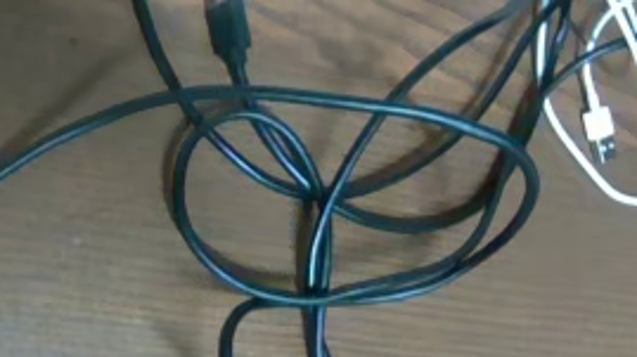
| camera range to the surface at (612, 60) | 426 mm |
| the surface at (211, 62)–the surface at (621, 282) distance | 237 mm |
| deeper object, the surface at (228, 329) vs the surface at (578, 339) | the surface at (578, 339) |
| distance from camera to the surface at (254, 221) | 295 mm |
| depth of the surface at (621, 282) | 400 mm |
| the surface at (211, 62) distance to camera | 298 mm |
